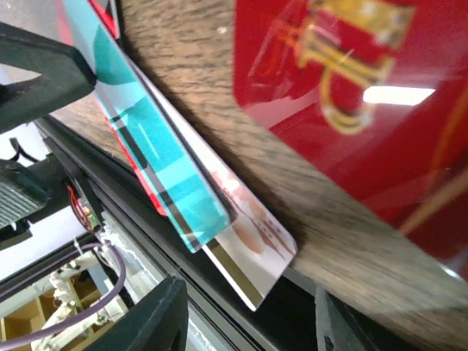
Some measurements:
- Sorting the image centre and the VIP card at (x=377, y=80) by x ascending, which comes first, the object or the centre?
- The centre.
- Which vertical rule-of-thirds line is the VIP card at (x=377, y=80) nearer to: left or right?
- Right.
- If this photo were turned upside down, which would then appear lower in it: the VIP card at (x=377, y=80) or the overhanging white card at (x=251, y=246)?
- The VIP card.
